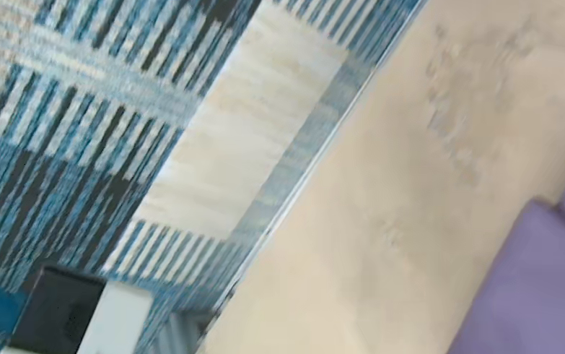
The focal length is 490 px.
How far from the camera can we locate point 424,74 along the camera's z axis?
0.40m

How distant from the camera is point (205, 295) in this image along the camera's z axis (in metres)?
0.65

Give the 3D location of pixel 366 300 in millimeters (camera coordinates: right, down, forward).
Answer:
(69, 91, 385)

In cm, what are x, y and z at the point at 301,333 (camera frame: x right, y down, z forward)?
(2.1, 12.7, 43.8)

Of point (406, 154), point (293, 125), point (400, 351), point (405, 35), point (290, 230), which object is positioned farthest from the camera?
point (293, 125)

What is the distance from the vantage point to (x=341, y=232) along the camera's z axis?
43.1 centimetres

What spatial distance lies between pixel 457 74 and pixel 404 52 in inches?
2.80

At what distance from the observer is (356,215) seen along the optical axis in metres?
0.42

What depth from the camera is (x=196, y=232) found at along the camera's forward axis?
58.3cm

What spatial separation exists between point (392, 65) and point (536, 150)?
17.1 cm

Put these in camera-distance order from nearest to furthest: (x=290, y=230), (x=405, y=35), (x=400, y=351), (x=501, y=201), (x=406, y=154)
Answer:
(x=501, y=201) < (x=400, y=351) < (x=406, y=154) < (x=405, y=35) < (x=290, y=230)

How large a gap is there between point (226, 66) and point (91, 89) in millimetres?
115

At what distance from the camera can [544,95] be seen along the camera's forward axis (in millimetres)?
299

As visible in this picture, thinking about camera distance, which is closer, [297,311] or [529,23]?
[529,23]

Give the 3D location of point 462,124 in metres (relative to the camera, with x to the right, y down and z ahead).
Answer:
(0.137, -0.037, 0.350)

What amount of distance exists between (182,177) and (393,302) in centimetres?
26.8

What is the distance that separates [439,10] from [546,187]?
0.19 m

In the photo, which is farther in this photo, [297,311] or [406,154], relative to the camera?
[297,311]

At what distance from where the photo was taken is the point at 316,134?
0.56 meters

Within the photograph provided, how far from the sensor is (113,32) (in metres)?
0.43

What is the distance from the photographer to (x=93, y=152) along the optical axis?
0.49m

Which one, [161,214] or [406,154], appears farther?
[161,214]

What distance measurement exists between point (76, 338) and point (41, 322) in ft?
0.05
